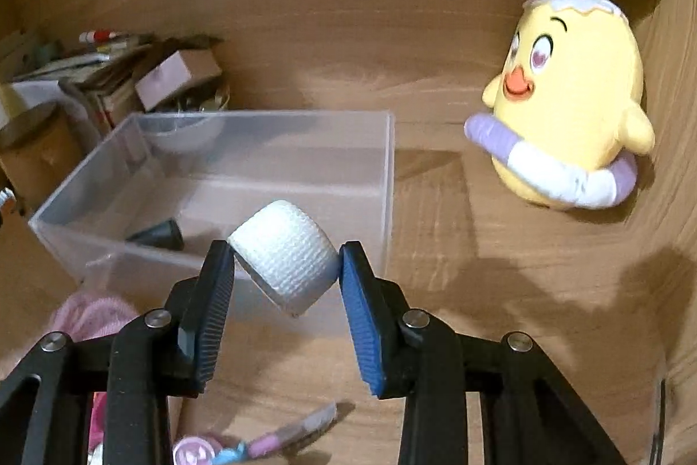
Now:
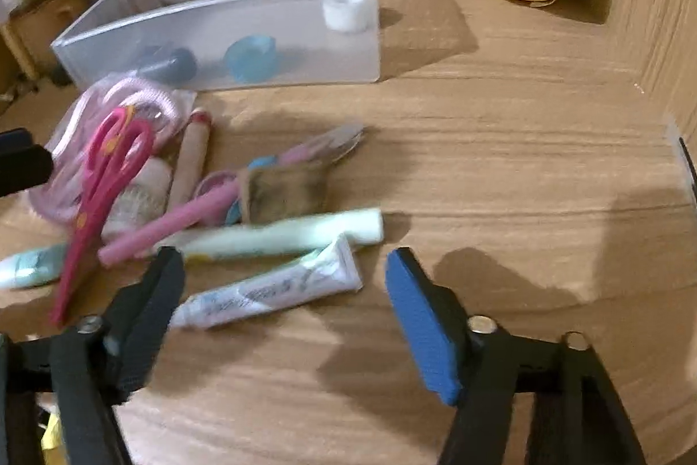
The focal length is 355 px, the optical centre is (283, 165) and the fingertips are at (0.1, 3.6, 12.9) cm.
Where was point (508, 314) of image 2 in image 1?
out of view
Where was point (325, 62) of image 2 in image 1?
[312, 313]
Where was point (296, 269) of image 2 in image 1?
out of view
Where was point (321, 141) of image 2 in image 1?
[295, 428]
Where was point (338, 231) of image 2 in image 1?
out of view
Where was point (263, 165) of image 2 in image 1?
[234, 460]
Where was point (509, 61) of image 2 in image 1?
[511, 304]
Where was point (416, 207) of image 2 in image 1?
out of view
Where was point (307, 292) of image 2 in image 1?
out of view
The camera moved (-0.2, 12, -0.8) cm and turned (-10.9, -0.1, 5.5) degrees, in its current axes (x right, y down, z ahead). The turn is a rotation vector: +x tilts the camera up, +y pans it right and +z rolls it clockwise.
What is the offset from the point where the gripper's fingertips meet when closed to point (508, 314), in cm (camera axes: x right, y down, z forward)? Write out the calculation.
Same point in image 1: out of view, so can't triangulate
Depth: about 11.3 cm
Right of the camera: about 9.1 cm
Down from the camera: about 6.0 cm
Offset = (right, down, depth) - fingertips = (9.1, 6.0, 11.3) - (0.1, 3.6, 12.9) = (9.0, 2.4, -1.6) cm
Would the fingertips close on that exact spot? no
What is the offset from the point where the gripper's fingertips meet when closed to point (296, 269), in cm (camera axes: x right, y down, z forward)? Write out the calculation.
Same point in image 1: out of view, so can't triangulate
Depth: about 13.4 cm
Right of the camera = (x - centre x) * depth / focal length = (296 - 283) * 13.4 / 355 = 0.5 cm
Down from the camera = (y - centre y) * depth / focal length = (269 - 165) * 13.4 / 355 = 3.9 cm
Offset = (right, down, depth) - fingertips = (0.5, 3.9, 13.4) - (0.1, 3.6, 12.9) = (0.4, 0.3, 0.5) cm
Would the fingertips close on that exact spot? yes
